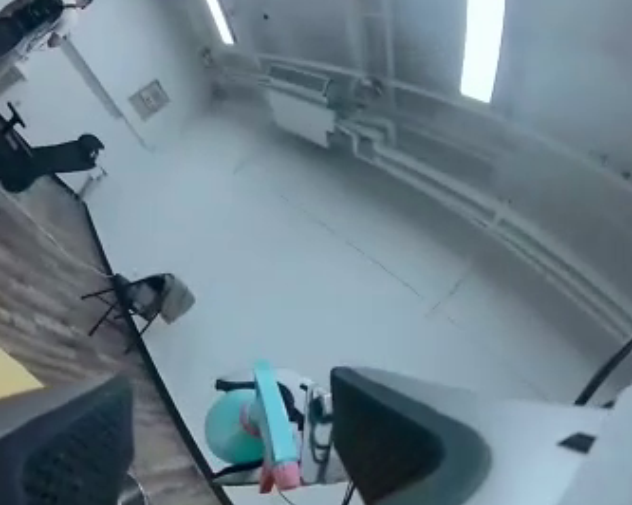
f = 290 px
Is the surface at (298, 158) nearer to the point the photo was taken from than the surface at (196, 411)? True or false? false
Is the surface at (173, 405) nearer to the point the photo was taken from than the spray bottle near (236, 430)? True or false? false
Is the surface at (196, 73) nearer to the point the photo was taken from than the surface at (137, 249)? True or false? false
